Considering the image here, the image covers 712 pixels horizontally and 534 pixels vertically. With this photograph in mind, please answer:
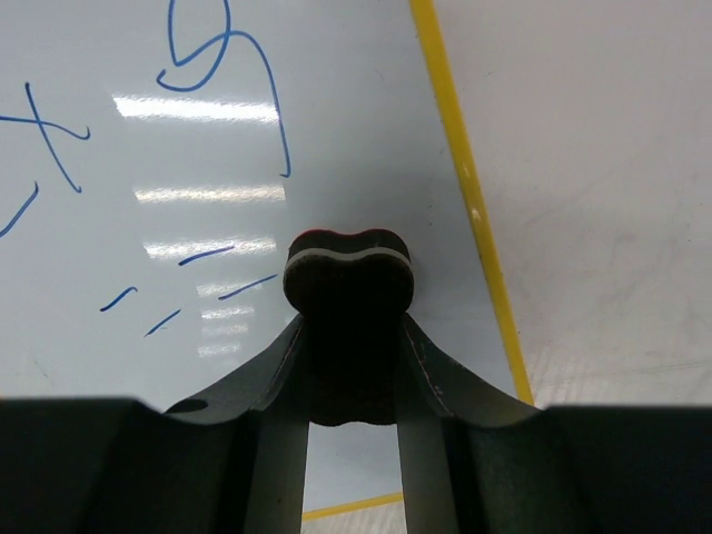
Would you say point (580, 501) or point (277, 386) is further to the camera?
point (277, 386)

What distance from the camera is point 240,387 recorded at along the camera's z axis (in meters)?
0.083

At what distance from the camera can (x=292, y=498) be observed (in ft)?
0.308

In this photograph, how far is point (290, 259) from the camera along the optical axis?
137mm

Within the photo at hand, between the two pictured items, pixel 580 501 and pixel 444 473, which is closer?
pixel 580 501

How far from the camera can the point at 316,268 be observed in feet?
0.430

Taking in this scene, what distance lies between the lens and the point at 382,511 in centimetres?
22.0

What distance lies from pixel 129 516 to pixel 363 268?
10.0 centimetres

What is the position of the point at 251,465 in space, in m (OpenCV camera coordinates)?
(-0.014, 0.026, 0.058)

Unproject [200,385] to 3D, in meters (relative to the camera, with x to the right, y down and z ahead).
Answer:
(-0.063, 0.045, 0.174)

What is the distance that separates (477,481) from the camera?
0.176 ft

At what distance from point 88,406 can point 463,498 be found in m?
0.047

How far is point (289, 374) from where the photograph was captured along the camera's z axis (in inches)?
3.69

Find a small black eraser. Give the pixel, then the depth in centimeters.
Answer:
(349,292), 13.3 centimeters

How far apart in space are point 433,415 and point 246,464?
0.029 metres

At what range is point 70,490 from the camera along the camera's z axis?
3.1cm

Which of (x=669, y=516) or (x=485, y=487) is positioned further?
(x=485, y=487)

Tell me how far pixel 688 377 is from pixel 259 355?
20.3cm
